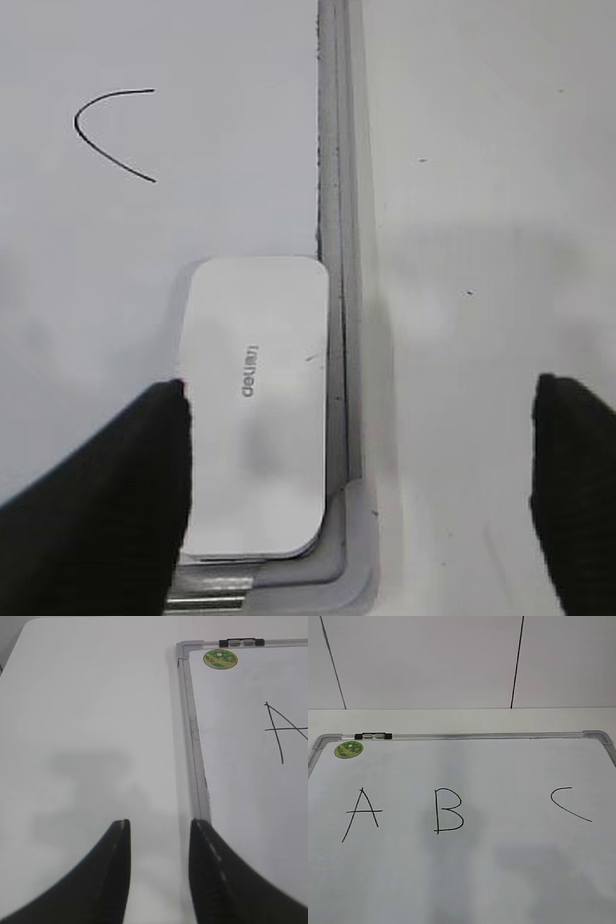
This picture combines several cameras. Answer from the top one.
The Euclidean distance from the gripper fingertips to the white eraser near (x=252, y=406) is 17.6 cm.
